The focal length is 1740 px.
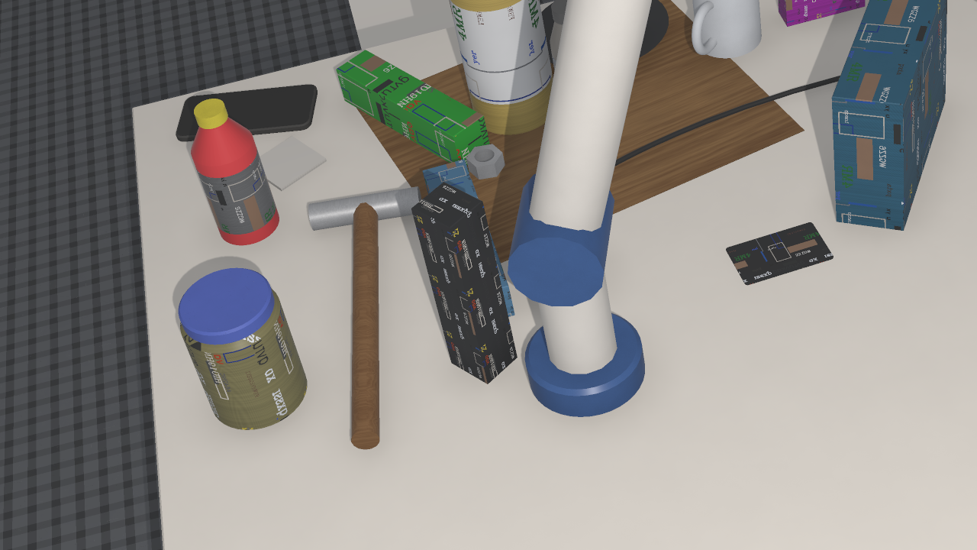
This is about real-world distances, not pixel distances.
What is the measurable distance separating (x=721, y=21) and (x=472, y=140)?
28.7 centimetres

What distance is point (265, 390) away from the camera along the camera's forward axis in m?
1.521

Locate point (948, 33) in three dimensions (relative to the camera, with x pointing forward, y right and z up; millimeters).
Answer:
(1800, 475, 249)

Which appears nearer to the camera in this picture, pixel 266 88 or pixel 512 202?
pixel 512 202

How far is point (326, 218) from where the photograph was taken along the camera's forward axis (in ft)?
5.644

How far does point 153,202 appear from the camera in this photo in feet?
5.956

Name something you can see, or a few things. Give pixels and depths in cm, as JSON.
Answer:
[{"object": "tile", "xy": [290, 163], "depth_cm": 181.8}, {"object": "box", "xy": [465, 281], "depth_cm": 146.4}]

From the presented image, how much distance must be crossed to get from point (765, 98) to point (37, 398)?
4.773 ft

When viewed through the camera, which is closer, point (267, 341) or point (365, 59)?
point (267, 341)

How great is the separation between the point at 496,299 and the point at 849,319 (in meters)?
0.313

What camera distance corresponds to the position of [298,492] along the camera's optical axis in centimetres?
149.6

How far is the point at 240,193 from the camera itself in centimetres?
169.7

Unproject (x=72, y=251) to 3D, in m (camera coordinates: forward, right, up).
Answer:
(3.006, -0.716, 0.040)

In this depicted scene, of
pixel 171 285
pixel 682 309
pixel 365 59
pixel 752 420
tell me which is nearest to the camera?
pixel 752 420

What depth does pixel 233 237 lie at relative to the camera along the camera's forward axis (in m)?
1.737

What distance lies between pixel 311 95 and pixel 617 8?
2.386 ft

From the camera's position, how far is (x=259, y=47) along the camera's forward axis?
3357 mm

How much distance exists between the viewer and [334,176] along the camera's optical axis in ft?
5.896
